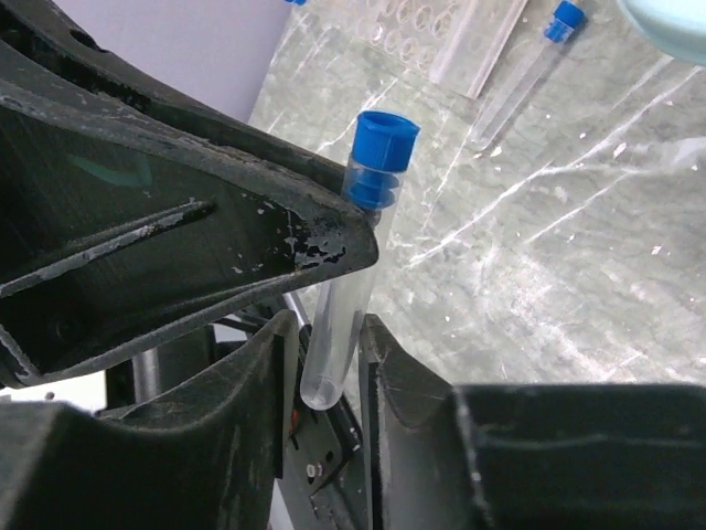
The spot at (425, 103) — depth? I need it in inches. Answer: 12.5 inches or so.
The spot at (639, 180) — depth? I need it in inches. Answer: 8.3 inches or so.
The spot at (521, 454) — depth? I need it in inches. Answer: 1.2 inches or so.
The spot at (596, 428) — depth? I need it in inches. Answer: 1.3 inches or so.
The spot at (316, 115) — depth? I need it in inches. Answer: 16.7 inches or so.
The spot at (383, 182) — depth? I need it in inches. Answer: 3.9 inches or so.
